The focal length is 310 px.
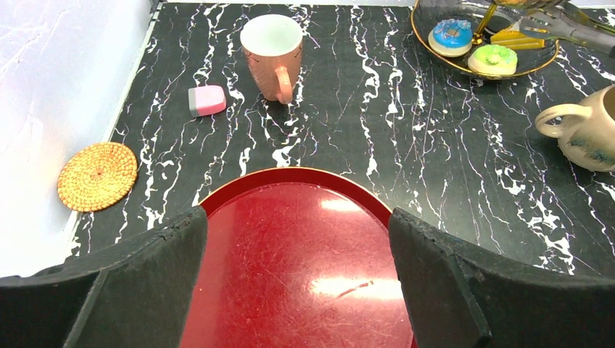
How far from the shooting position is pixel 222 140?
1.498 ft

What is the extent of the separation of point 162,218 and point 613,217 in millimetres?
578

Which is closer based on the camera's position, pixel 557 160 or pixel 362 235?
pixel 362 235

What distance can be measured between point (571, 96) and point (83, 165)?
73.8 cm

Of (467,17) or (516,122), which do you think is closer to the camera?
(516,122)

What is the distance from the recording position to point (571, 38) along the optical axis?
1.329ft

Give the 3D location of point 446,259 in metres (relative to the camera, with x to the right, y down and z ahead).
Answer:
(0.042, 0.024, 0.090)

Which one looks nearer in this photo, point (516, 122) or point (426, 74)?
point (516, 122)

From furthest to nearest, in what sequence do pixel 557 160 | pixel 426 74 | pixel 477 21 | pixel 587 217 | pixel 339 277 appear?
pixel 477 21 > pixel 426 74 > pixel 557 160 > pixel 587 217 > pixel 339 277

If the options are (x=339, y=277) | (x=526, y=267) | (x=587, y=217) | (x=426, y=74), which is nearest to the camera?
(x=526, y=267)

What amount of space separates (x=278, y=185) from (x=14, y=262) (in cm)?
32.3

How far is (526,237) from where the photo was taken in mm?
385

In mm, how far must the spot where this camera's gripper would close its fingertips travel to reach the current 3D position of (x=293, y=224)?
247

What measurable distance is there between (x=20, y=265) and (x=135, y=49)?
40.3cm

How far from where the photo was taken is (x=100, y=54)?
49.6cm

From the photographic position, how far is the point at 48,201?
0.408 metres

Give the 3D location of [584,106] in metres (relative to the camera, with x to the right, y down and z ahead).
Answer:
(0.352, -0.088, 0.384)

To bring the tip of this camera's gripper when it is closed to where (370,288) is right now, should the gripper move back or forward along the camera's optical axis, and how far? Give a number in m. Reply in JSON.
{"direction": "forward", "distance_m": 0.207}

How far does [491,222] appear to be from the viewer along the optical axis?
0.394 meters

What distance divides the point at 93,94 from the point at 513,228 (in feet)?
2.066

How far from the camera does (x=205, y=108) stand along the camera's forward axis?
464mm

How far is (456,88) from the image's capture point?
19.56 inches

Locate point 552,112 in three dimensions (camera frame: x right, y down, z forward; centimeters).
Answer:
(31.5, -8.1, 38.8)

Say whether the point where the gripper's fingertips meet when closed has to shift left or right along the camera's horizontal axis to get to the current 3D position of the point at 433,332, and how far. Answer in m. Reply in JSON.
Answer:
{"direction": "right", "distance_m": 0.044}

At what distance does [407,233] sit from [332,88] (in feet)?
1.352

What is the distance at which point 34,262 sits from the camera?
0.381m

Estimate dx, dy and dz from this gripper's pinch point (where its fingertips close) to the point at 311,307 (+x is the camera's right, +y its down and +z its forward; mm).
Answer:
(13, 128, 199)
